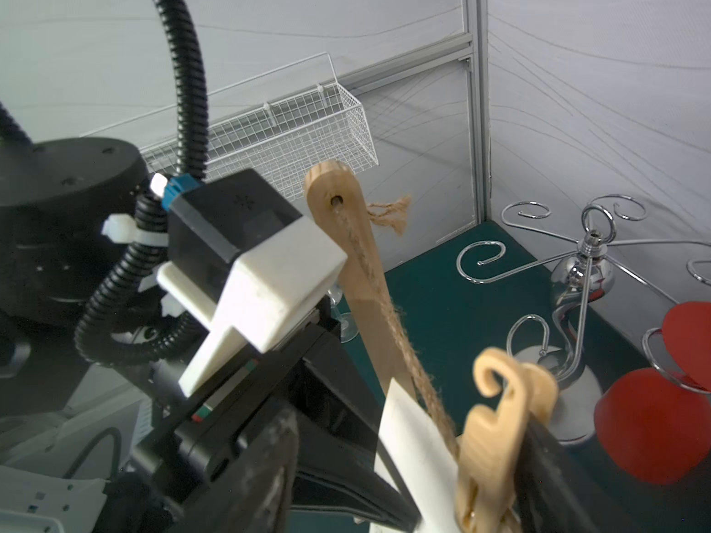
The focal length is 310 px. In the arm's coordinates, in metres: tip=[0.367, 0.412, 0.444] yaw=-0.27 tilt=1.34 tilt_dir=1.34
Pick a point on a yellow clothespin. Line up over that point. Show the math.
Yellow clothespin: pixel (493, 429)
Spot straight below the gripper: (416, 474)
Gap right in the image ≈ 0.026 m
Gap up in the image ≈ -0.008 m (measured in the arm's xy plane; from this camera angle, the point appears above the landing spot)
Image right, in the arm's axes = (cos(yaw), sin(yaw)) = (cos(-0.27), sin(-0.27)) = (0.964, -0.267)
Image up, in the arm's axes = (-sin(yaw), cos(yaw)) = (0.267, 0.964)
Move = gap right * image right + gap up * image up = 0.026 * (0.964, -0.267) + (-0.008) * (0.267, 0.964) = (0.023, -0.015) m
Goal = tip + move = (0.367, 0.412) + (0.023, -0.015) = (0.390, 0.397) m
Length of the move = sqrt(0.023^2 + (-0.015)^2) = 0.027 m
Lined up before moving (within 0.02 m)? 0.027 >= 0.02, so no
